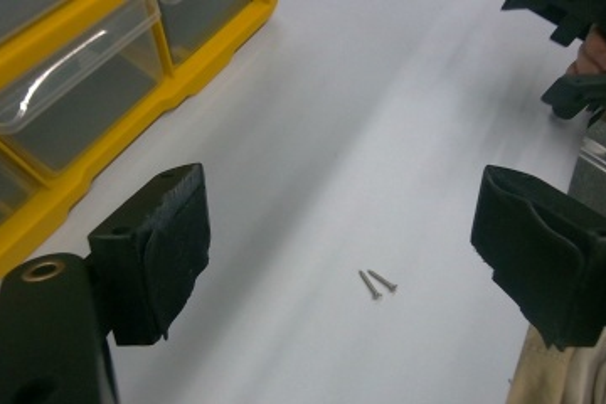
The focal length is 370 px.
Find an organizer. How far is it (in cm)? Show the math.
Position in the image: (81, 105)
Endpoints: (9, 145), (154, 45)
Span in the image = √((154 - 9)² + (145 - 45)²) = 176 px
True span ≈ 11.0 cm
Depth = focal length × true span / span in the image = 370 × 11.0 / 176 = 23.1 cm
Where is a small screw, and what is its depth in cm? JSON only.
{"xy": [389, 285], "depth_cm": 27.7}
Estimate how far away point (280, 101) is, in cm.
33.0
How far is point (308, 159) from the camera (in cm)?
31.2
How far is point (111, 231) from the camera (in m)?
0.07
